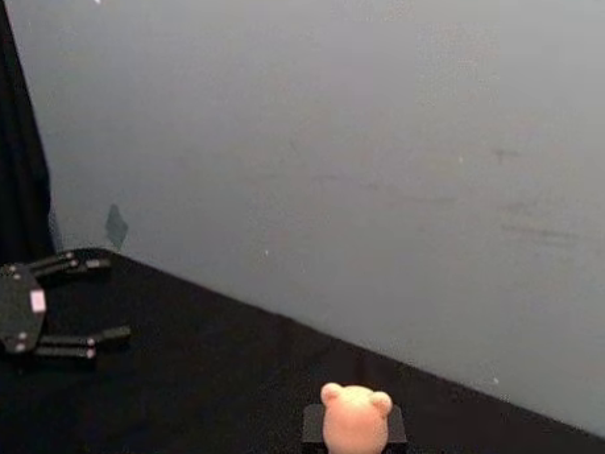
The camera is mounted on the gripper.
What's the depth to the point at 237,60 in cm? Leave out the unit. 57.4
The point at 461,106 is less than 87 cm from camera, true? Yep.
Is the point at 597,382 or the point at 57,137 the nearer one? point at 597,382
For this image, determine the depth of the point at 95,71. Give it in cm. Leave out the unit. 75.8
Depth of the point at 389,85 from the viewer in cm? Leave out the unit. 46.1
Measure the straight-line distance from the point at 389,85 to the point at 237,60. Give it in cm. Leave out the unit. 19.2
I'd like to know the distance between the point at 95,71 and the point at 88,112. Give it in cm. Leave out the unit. 6.9
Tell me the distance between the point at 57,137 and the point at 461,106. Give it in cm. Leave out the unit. 70.8
